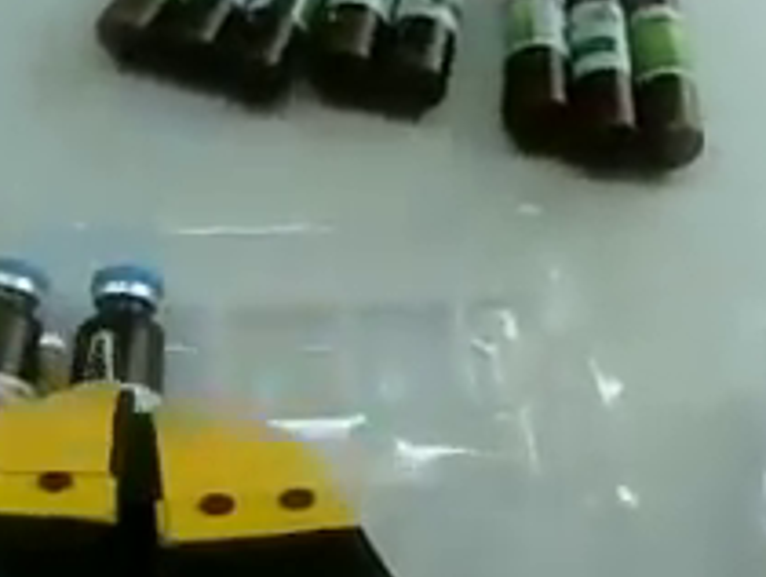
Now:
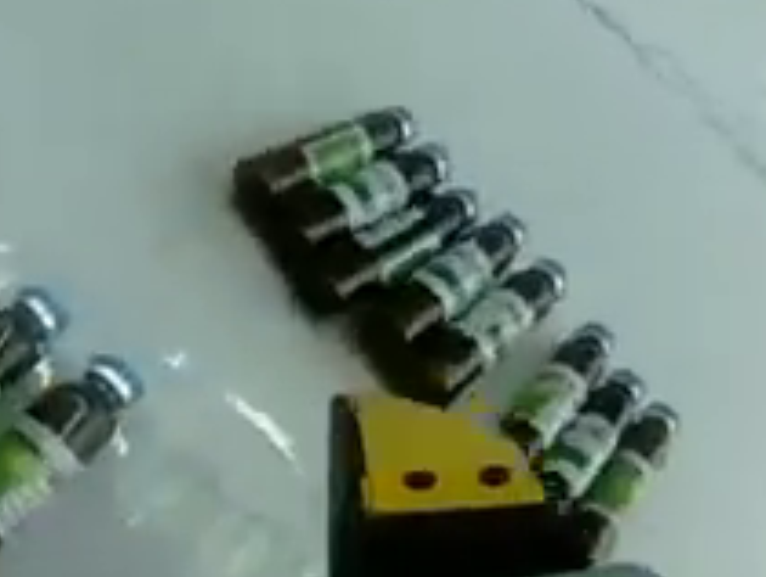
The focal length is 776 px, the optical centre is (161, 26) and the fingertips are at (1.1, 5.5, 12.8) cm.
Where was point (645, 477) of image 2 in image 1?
[673, 18]
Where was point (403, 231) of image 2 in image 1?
out of view
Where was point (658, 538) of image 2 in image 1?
[720, 67]
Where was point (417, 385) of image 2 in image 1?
[403, 84]
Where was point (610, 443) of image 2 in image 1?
[618, 15]
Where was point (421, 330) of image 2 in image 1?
[371, 40]
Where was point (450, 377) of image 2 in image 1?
[432, 58]
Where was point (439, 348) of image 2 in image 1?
[401, 41]
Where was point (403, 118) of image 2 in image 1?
out of view
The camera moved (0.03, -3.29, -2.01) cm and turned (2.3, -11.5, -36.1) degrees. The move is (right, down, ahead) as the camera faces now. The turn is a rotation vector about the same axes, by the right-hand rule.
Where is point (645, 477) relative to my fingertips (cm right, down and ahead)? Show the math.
In image 1: (673, 18)
Lens distortion: too large to triangulate
Depth by eye: about 16.5 cm
Right of the camera: about 14.1 cm
Down from the camera: about 13.2 cm
Offset = (right, down, depth) - fingertips = (14.1, 13.2, 16.5) - (1.1, 5.5, 12.8) = (13.0, 7.7, 3.7) cm
Would closing now pinch that exact spot? no
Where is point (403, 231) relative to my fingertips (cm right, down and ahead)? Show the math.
In image 1: out of view, so can't triangulate
Depth by eye: about 21.7 cm
Right of the camera: about 7.2 cm
Down from the camera: about 6.1 cm
Offset = (right, down, depth) - fingertips = (7.2, 6.1, 21.7) - (1.1, 5.5, 12.8) = (6.1, 0.6, 8.9) cm
Would closing now pinch that exact spot? no
